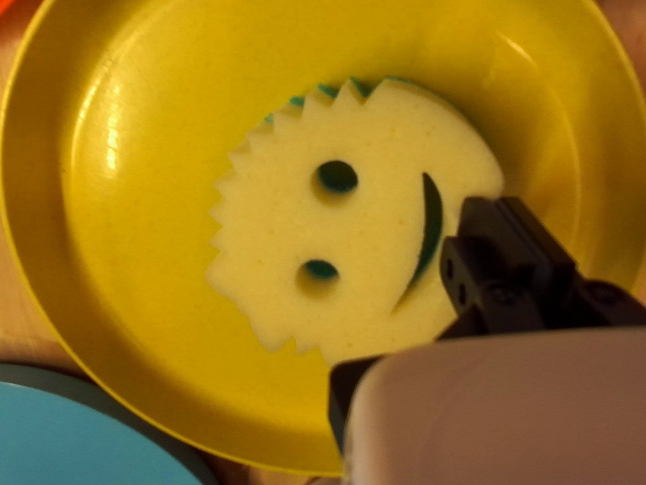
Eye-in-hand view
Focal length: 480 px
- Estimate the distance between the camera and the surface at <328, 114>. [m] No need to be exact. Leave out the unit.
= 0.15
- Tell me if the surface at <139, 441> is nearer to the camera than 0.48 m. Reply YES or NO.
= YES
- The surface at <641, 434> or the surface at <299, 84>: which one is nearer the camera?
= surface at <641, 434>
